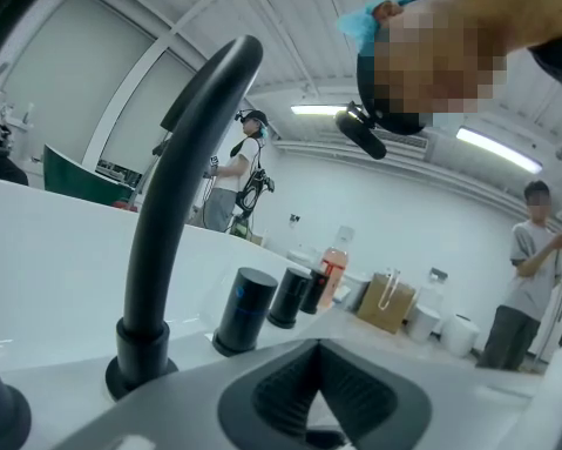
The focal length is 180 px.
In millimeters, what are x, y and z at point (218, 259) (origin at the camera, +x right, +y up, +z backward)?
(-317, -166, -877)

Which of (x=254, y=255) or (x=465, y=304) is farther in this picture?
(x=465, y=304)

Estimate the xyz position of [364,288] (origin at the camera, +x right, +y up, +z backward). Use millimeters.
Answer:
(1032, -784, -1947)

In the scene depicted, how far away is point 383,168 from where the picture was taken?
107.64 inches

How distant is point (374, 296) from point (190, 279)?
187.2cm

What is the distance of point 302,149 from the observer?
345.1 cm

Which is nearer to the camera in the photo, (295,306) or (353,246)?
(295,306)

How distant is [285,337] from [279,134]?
396.8cm

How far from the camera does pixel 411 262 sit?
2.203 metres

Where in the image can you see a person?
(530,286)

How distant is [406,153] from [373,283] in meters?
1.968

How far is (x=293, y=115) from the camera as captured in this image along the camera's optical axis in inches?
120.22

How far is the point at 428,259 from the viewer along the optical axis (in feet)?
6.805

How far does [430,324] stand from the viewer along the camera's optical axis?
139.1 cm

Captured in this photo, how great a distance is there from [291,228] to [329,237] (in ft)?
2.545

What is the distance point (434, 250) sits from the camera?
2055mm

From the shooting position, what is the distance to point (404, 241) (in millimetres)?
2332

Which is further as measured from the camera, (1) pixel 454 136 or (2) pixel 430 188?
(2) pixel 430 188
